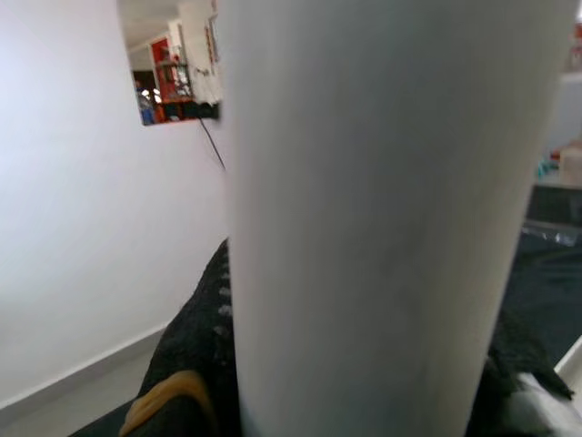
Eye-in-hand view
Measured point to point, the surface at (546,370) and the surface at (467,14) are 59 millimetres apart.
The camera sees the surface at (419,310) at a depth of 54 millimetres.
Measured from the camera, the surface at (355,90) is 44 millimetres away.
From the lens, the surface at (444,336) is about 57 millimetres away.
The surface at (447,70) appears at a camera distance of 43 millimetres.
